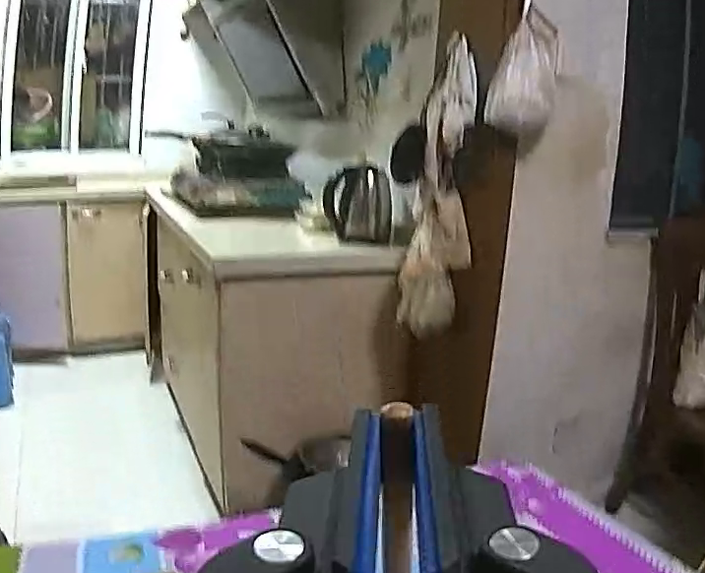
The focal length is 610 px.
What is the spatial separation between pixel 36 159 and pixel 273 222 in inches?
68.82

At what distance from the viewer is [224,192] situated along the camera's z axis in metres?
1.876

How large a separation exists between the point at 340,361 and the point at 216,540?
1037 millimetres

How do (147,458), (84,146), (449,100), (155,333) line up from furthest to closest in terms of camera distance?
1. (84,146)
2. (155,333)
3. (147,458)
4. (449,100)

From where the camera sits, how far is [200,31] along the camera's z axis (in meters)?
2.748

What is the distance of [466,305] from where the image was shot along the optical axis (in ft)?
4.632

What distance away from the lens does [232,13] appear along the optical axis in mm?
2189

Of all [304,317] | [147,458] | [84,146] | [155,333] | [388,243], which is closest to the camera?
[304,317]

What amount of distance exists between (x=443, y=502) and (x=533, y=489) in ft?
2.003

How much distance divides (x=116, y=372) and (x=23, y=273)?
620 mm

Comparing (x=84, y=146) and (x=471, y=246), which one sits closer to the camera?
(x=471, y=246)

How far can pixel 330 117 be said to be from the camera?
2017 millimetres

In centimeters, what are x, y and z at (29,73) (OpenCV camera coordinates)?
(-170.6, -109.9, 269.8)

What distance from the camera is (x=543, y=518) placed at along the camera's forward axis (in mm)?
578

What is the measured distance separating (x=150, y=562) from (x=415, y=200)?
1113mm

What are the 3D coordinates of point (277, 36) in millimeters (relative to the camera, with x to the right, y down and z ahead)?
(-277, -881, 2009)

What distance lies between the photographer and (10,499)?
1558mm

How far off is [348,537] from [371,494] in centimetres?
1.0

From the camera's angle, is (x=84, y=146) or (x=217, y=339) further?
(x=84, y=146)

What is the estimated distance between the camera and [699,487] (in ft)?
5.056

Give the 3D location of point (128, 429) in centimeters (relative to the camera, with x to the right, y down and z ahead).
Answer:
(-83.1, 52.4, 208.4)

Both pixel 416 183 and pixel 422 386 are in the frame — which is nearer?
pixel 416 183

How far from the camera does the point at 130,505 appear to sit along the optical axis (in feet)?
5.400
